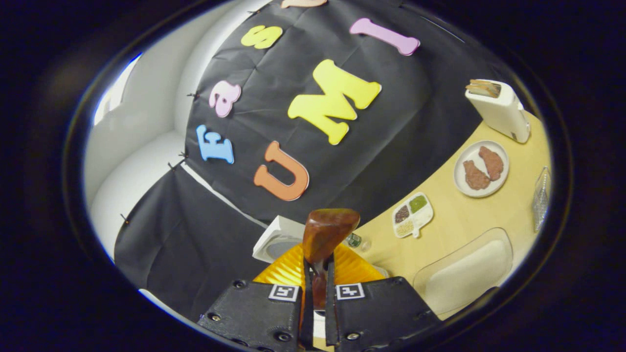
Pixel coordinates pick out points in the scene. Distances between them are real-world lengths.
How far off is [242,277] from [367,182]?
1179 millimetres

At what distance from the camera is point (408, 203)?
1.750 feet

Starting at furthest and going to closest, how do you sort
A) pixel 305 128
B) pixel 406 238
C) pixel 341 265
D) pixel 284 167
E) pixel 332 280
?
1. pixel 284 167
2. pixel 305 128
3. pixel 406 238
4. pixel 341 265
5. pixel 332 280

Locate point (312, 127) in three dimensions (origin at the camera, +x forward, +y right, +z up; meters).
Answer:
(0.674, -0.010, 0.263)

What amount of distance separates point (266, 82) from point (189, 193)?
0.886 meters

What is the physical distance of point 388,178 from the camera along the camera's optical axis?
2.152 feet

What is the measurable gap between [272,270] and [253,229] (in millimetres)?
916

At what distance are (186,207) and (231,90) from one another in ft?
2.996

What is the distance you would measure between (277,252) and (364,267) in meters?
0.354

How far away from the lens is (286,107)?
657mm

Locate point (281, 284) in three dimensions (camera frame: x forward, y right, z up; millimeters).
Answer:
(66, -18, -66)

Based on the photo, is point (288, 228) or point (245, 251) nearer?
point (288, 228)

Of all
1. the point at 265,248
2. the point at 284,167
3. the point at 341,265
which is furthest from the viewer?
the point at 284,167

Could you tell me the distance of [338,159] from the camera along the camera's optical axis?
0.699 m

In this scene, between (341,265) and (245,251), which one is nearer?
(341,265)

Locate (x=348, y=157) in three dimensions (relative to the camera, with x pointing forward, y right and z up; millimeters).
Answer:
(679, 148, 111)

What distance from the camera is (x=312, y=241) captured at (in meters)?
0.088

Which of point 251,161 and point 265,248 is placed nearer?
point 265,248

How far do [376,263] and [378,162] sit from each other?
0.473m

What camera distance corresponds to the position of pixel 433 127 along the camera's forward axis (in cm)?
48.1

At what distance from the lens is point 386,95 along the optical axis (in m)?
0.495

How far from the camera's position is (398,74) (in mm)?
418

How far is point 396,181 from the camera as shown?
2.130 feet
